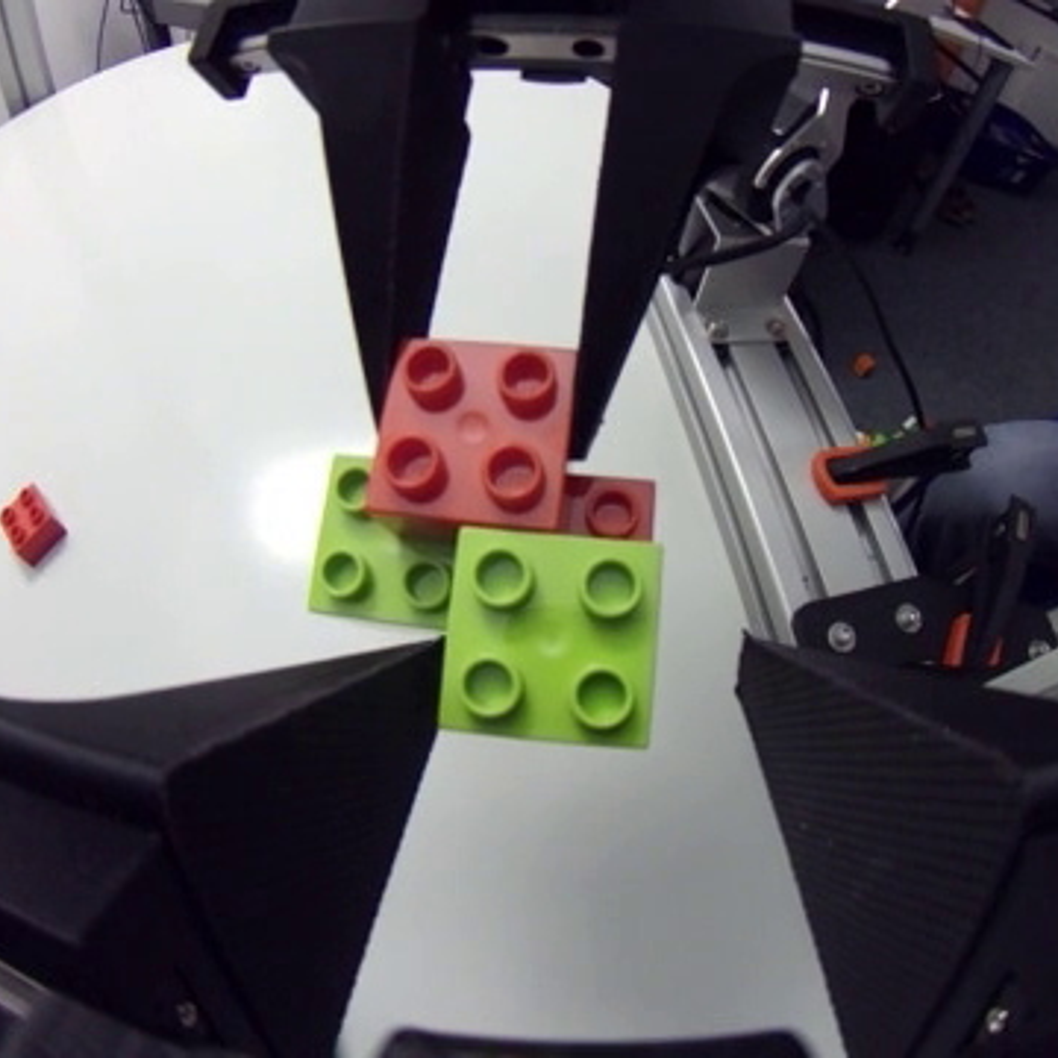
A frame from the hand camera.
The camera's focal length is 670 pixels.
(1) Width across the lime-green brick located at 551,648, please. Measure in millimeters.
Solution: ~31 millimeters.
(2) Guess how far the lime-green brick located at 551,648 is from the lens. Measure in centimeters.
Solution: ~9.6 centimeters.
